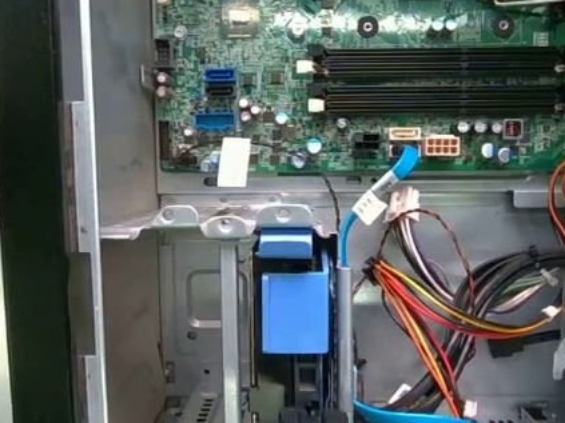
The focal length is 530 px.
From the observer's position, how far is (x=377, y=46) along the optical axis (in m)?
0.30

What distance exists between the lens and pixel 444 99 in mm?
297

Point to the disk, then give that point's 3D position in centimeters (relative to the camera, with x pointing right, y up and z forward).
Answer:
[297, 307], at (0.5, -3.1, 16.9)

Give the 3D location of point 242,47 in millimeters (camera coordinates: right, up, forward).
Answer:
(-23, 94, 304)

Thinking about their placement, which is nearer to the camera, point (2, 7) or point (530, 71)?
point (2, 7)

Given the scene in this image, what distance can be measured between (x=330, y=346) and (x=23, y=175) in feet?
0.36

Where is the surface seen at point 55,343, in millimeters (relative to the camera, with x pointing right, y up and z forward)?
(-68, -40, 156)

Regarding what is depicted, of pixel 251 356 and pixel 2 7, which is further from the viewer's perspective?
pixel 251 356

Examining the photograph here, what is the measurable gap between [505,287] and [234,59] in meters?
0.20

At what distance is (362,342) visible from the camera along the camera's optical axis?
32.8 centimetres

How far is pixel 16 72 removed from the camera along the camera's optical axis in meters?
0.15

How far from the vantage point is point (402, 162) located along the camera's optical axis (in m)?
0.26

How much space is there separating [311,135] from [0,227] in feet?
0.61

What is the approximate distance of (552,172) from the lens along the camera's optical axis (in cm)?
31.0

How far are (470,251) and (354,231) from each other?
0.235 feet

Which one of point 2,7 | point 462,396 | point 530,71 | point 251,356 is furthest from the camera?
point 462,396

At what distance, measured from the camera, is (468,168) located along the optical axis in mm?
306

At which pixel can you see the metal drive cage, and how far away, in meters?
[193, 220], 0.168 meters

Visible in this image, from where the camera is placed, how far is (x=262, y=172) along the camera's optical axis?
0.31 metres
